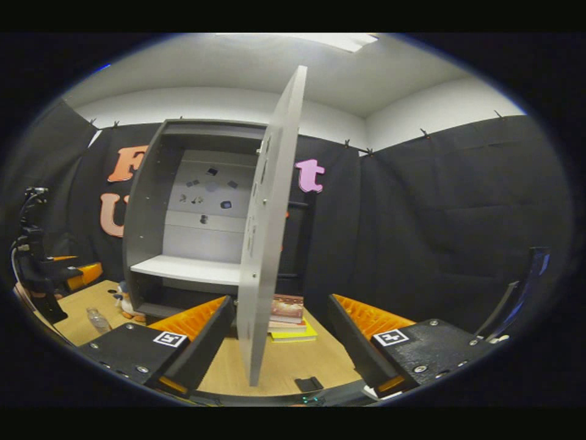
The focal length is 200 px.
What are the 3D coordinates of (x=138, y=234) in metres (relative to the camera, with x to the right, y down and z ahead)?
(-0.436, 0.045, 0.422)

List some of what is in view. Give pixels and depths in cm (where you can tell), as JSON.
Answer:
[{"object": "penguin", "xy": [125, 300], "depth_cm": 39.2}, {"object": "bottle", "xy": [96, 319]}]

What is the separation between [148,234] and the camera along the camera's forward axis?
0.484 m

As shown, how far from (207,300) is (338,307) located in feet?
2.150

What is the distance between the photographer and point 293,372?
1.237 feet

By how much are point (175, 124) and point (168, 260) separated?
50.8 cm

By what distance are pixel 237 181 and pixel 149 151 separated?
1.226ft

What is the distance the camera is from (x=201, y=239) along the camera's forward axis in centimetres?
67.0

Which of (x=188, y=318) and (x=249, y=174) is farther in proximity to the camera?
(x=249, y=174)

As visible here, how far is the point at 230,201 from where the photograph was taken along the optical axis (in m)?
0.715

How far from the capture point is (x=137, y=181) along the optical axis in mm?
378

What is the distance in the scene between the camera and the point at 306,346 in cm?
51.9

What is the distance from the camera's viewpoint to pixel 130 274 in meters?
0.370

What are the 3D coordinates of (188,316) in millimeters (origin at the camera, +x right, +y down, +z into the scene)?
(-64, 67, 94)

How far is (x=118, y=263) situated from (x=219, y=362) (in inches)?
29.91

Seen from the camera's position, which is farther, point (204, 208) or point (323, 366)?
point (204, 208)

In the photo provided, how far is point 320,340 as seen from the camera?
565 millimetres
